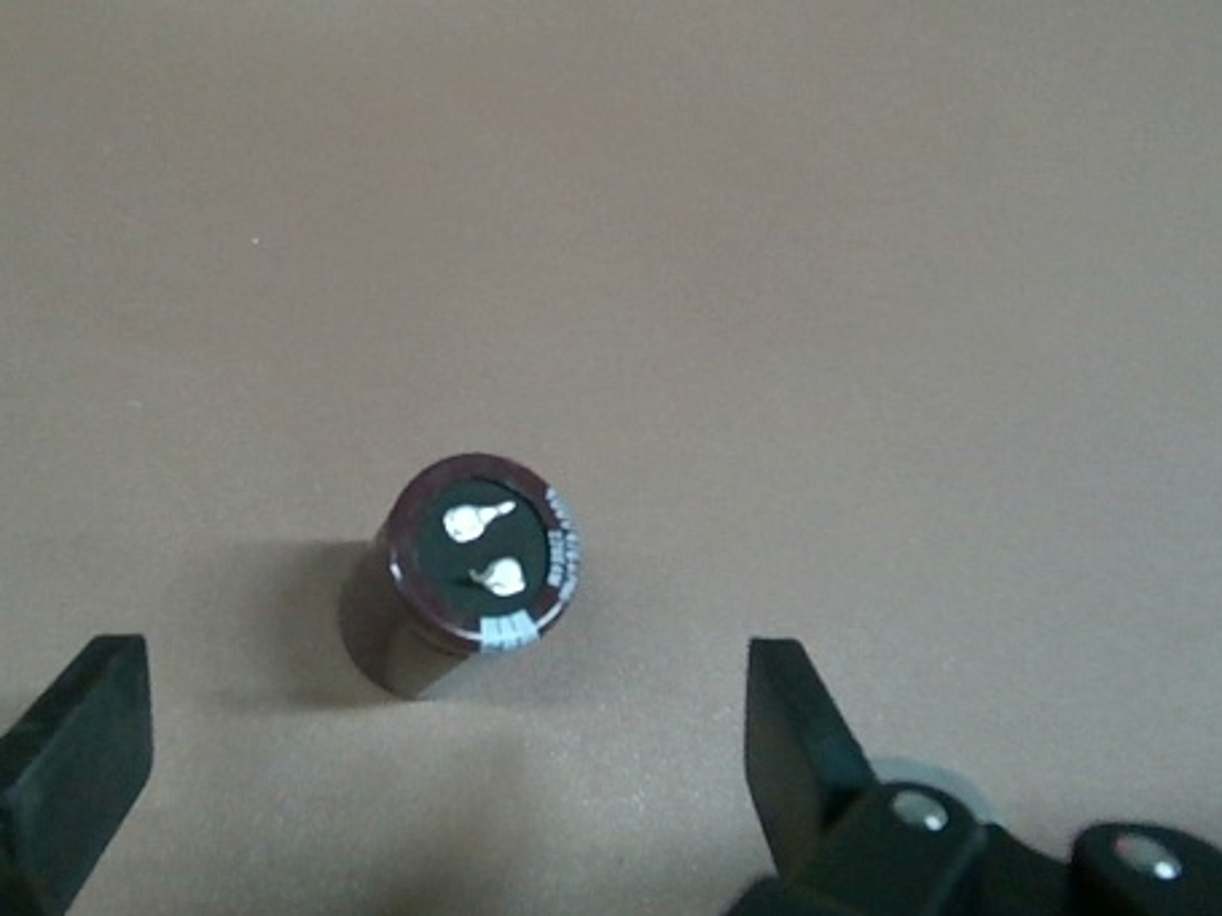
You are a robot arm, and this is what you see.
* **estimated width of the capacitor:** 2.8 cm.
